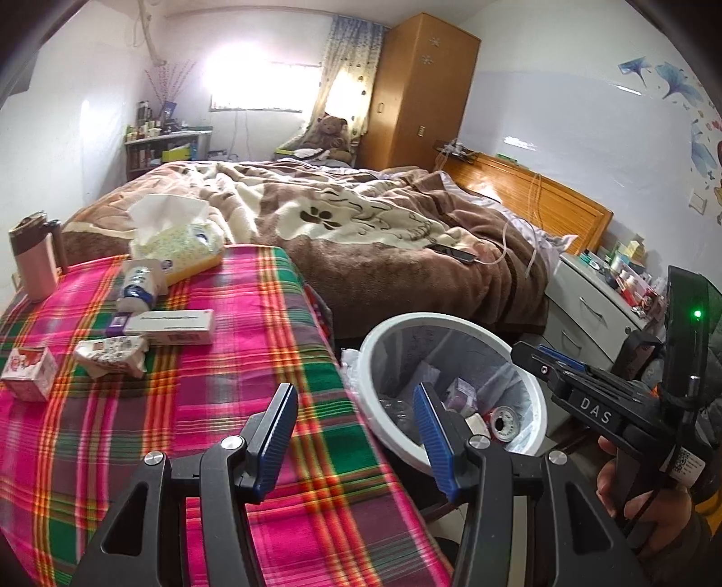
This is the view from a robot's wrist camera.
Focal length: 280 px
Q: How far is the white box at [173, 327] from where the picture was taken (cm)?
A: 23.8
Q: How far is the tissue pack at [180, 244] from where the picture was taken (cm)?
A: 31.4
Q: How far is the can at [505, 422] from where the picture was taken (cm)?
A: 29.9
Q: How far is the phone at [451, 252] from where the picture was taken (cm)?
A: 78.4
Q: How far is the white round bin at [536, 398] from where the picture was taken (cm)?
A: 28.6
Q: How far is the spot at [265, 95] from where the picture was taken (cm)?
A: 182.6
